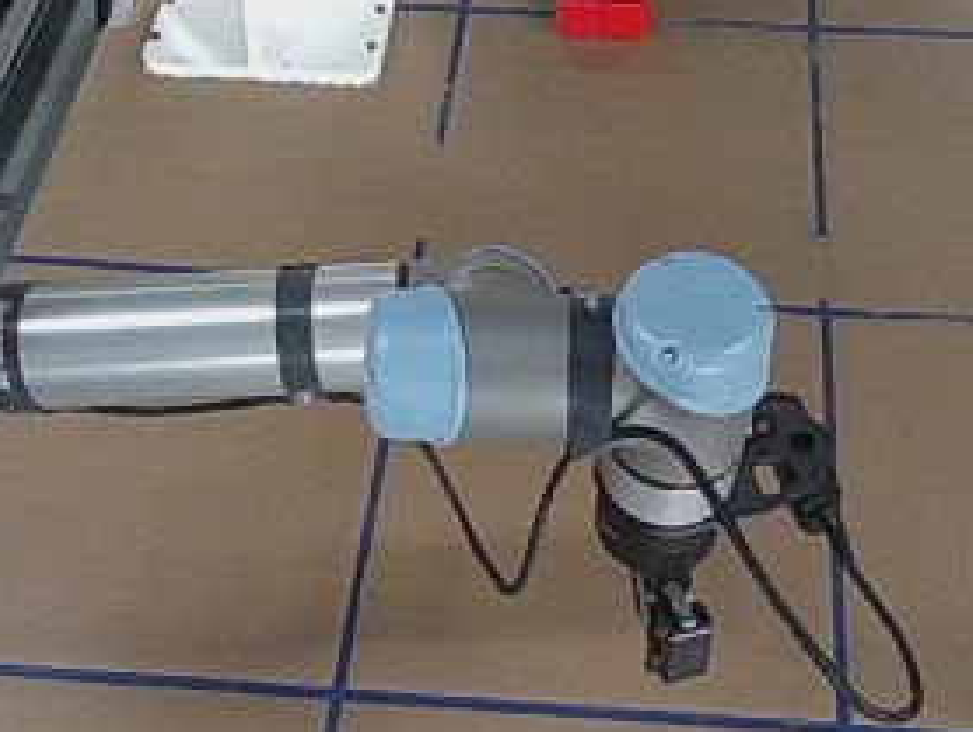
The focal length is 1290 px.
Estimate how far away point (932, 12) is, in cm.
148.5
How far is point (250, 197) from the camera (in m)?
1.32
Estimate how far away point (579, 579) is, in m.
1.08
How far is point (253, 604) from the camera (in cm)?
106.5
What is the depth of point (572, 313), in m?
0.62
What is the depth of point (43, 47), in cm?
260.8
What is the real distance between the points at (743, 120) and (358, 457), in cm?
55.3
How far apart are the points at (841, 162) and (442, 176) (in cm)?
41.6
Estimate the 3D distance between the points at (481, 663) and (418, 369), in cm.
49.9
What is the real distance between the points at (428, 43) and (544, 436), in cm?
92.1
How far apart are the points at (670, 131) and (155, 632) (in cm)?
71.2
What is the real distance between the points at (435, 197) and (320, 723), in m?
0.54
